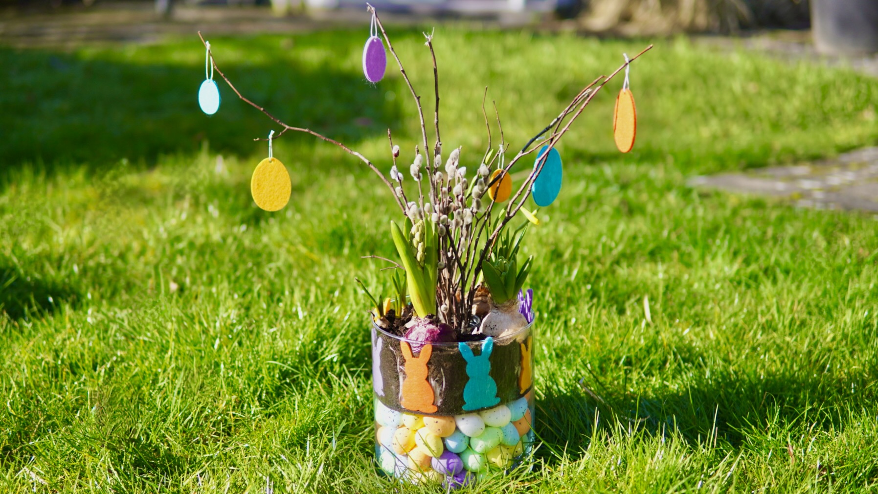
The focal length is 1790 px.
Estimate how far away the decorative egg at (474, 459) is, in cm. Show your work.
Opposite edges: (459, 454), (484, 465)
Real size ~ 2.8 cm
Apparent size = sqrt((484 - 459)**2 + (465 - 454)**2) = 27 px
Distance from the camera = focal length * real size / apparent size = 1790 * 2.8 / 27 = 185.6 cm
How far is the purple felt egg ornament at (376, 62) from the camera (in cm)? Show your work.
Opposite edges: (374, 36), (374, 82)
Real size ~ 4.7 cm
Apparent size = 82 - 36 = 46 px
Distance from the camera = focal length * real size / apparent size = 1790 * 4.7 / 46 = 182.9 cm
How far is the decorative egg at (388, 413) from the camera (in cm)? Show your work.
Opposite edges: (374, 408), (400, 423)
Real size ~ 3.1 cm
Apparent size = sqrt((400 - 374)**2 + (423 - 408)**2) = 30 px
Distance from the camera = focal length * real size / apparent size = 1790 * 3.1 / 30 = 185.0 cm
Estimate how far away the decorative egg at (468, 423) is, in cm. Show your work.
Opposite edges: (456, 425), (485, 425)
Real size ~ 2.9 cm
Apparent size = 485 - 456 = 29 px
Distance from the camera = focal length * real size / apparent size = 1790 * 2.9 / 29 = 179.0 cm
